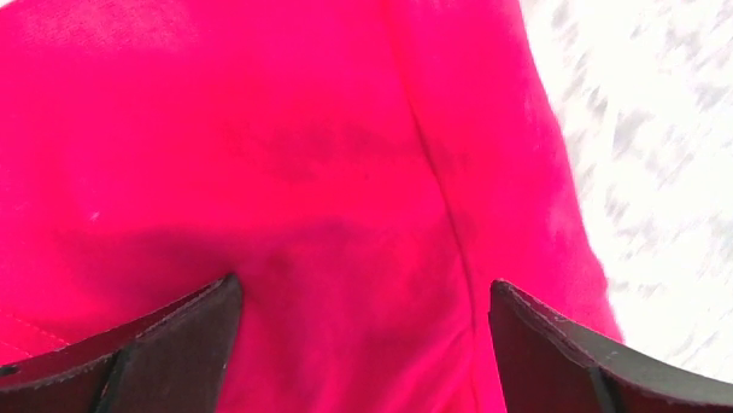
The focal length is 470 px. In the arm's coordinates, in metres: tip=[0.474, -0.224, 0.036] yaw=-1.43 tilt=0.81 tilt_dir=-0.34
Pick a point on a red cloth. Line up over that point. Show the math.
Red cloth: pixel (316, 120)
Going straight down, the gripper lands at: (335, 270)
Gap right in the image ≈ -0.007 m
Gap up in the image ≈ 0.052 m
Image right, in the arm's axes = (cos(yaw), sin(yaw)) = (cos(-1.43), sin(-1.43)) = (0.140, -0.990)
Image up, in the arm's axes = (-sin(yaw), cos(yaw)) = (0.990, 0.140)
Move = gap right × image right + gap up × image up = -0.007 × (0.140, -0.990) + 0.052 × (0.990, 0.140) = (0.050, 0.014) m
Goal = tip + move = (0.474, -0.224) + (0.050, 0.014) = (0.524, -0.210) m
Distance to move = √(0.050² + 0.014²) = 0.052 m
Already lined up (within 0.02 m)? 0.052 ≥ 0.02, so no
